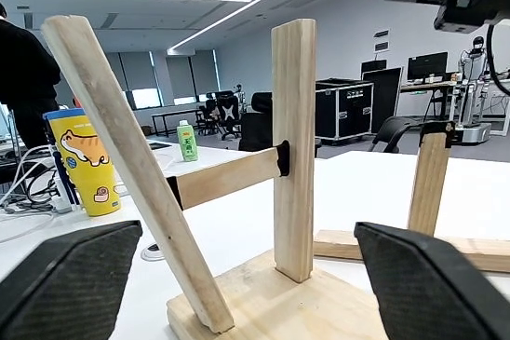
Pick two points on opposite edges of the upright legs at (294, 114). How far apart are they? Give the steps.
Real size ≈ 21.4 cm
Edges: (294, 20), (294, 280)
Apparent size = 280 − 20 = 260 px
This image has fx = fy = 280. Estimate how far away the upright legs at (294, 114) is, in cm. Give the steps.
Distance = focal length × real size ÷ apparent size = 280 × 21.4 ÷ 260 = 23.0 cm
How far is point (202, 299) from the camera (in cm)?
19.8
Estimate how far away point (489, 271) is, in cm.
27.3
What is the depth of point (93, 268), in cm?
7.1
